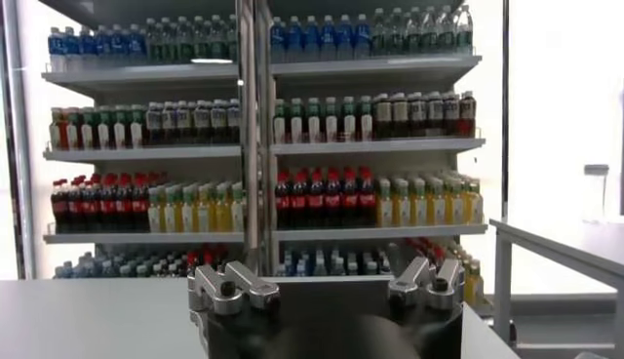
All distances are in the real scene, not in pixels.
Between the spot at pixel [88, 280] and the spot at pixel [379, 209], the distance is 1.00 meters.
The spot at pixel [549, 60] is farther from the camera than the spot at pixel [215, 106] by 0.41 meters.
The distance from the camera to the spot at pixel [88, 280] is 0.64 meters.
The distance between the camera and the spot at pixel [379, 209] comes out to 1.34 meters.
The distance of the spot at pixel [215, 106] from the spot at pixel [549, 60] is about 1.80 meters.
